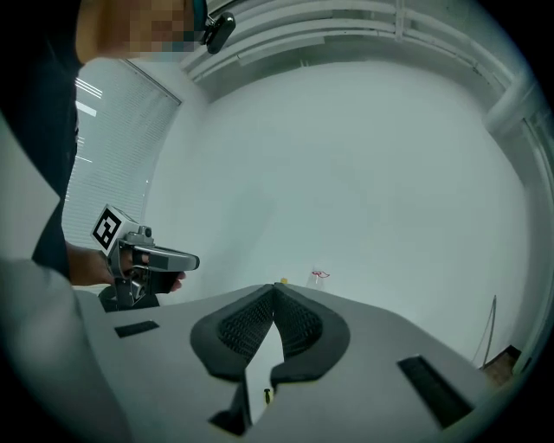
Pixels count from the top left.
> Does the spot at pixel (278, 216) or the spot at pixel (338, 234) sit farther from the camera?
the spot at pixel (278, 216)
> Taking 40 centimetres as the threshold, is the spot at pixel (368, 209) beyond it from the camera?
yes
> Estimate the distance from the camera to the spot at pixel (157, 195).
80.9 centimetres
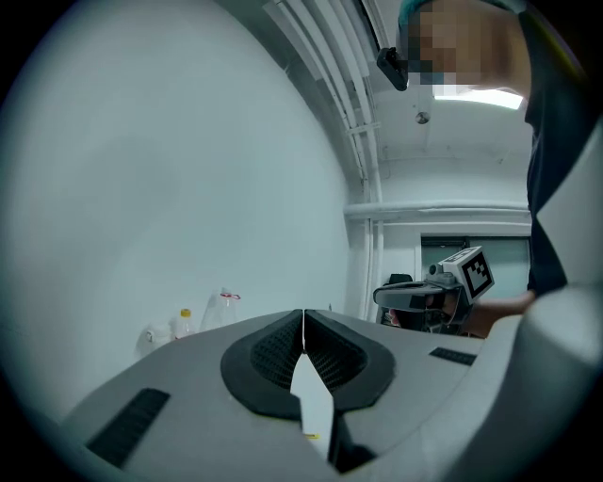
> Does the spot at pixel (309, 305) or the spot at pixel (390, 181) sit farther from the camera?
the spot at pixel (390, 181)
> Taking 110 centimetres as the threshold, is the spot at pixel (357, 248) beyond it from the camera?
yes
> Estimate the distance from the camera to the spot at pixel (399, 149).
217.5 centimetres
